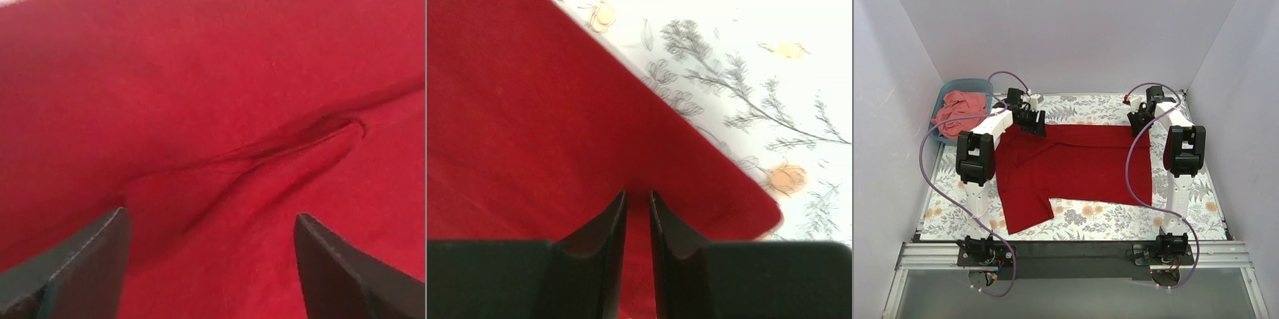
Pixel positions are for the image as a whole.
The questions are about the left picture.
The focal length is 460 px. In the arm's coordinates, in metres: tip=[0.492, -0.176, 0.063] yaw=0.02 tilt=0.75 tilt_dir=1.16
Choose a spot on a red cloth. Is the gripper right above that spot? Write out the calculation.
Red cloth: pixel (315, 22)
Spot straight below the gripper: (174, 192)
Offset right in the picture ≈ 0.060 m
Offset up in the picture ≈ 0.068 m
Picture right, in the arm's axes = (cos(yaw), sin(yaw)) = (cos(0.02), sin(0.02)) = (1.000, 0.020)
Picture up, in the arm's axes = (-sin(yaw), cos(yaw)) = (-0.020, 1.000)
Move = offset right * picture right + offset up * picture up = 0.060 * (1.000, 0.020) + 0.068 * (-0.020, 1.000) = (0.059, 0.069) m
Goal = tip + move = (0.492, -0.176) + (0.059, 0.069) = (0.551, -0.107) m
Length of the move = sqrt(0.059^2 + 0.069^2) = 0.091 m
Lined up (within 0.02 m)? 0.091 >= 0.02, so no
